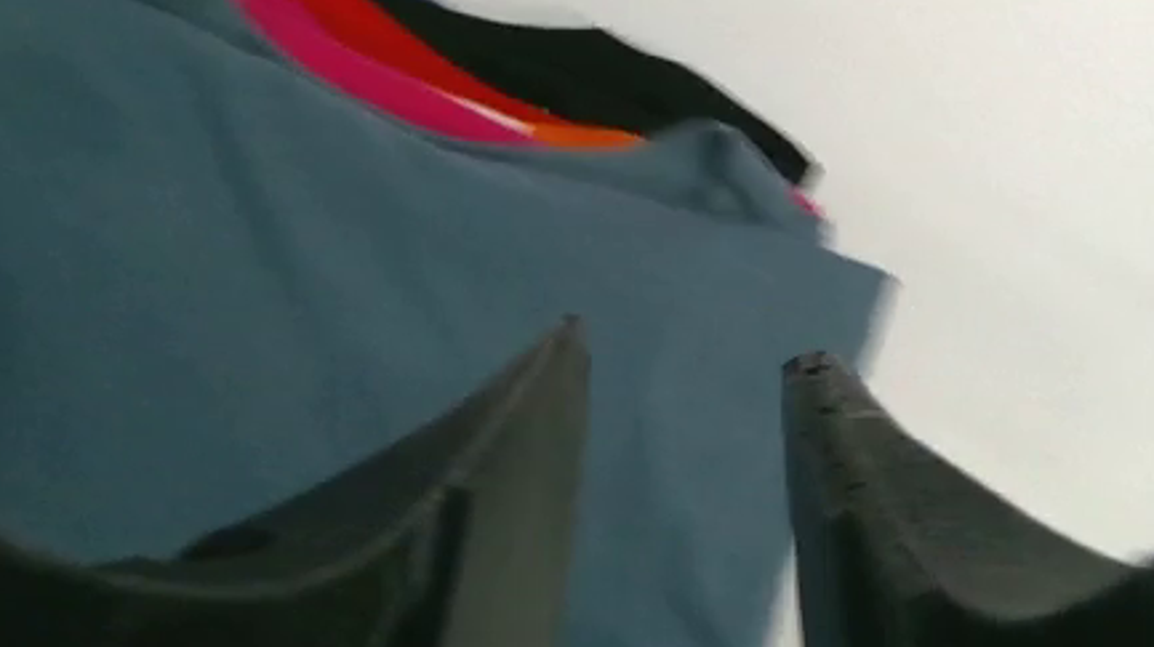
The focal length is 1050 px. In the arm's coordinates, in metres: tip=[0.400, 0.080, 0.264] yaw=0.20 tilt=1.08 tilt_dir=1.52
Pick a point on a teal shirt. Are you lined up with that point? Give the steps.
Teal shirt: at (267, 280)
Going straight down, the gripper lands at: (419, 384)
Gap right in the picture ≈ -0.053 m
Gap up in the picture ≈ 0.023 m
Picture right, in the arm's axes = (cos(yaw), sin(yaw)) = (cos(0.20), sin(0.20)) = (0.980, 0.199)
Picture up, in the arm's axes = (-sin(yaw), cos(yaw)) = (-0.199, 0.980)
Move = gap right × picture right + gap up × picture up = -0.053 × (0.980, 0.199) + 0.023 × (-0.199, 0.980) = (-0.057, 0.012) m
Goal = tip + move = (0.400, 0.080) + (-0.057, 0.012) = (0.343, 0.092) m
Length of the move = √((-0.057)² + 0.012²) = 0.058 m
Lined up (within 0.02 m)? 0.058 ≥ 0.02, so no
